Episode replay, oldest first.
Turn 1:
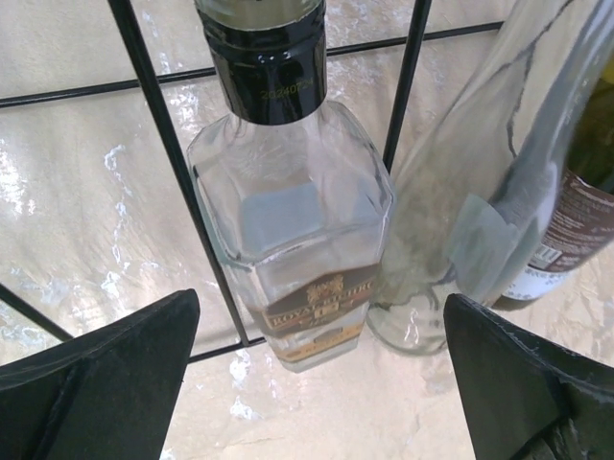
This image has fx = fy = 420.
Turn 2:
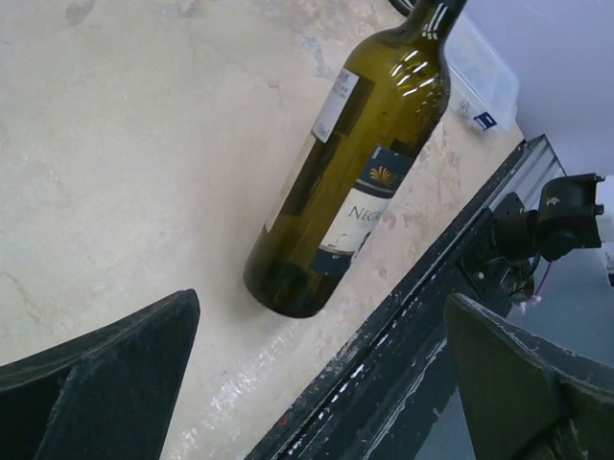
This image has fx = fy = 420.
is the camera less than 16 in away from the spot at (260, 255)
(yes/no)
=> yes
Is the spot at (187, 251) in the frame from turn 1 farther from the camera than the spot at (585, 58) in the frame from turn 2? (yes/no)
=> no
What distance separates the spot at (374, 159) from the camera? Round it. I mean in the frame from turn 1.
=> 6 in
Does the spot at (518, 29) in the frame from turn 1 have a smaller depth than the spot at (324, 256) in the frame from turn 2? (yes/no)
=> yes
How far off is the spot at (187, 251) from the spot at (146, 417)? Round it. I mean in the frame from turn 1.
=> 8 in
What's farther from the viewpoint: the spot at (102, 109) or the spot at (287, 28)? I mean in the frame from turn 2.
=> the spot at (287, 28)
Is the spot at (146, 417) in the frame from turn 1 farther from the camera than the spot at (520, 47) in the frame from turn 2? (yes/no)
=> no
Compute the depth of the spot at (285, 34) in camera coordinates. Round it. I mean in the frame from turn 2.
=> 18 in
